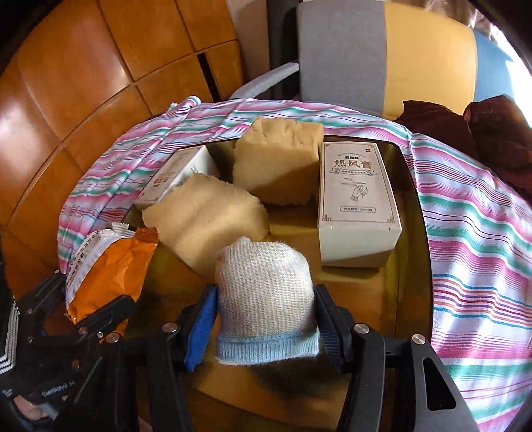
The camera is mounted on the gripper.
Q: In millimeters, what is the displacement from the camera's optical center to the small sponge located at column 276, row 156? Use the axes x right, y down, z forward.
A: [9, -61, 155]
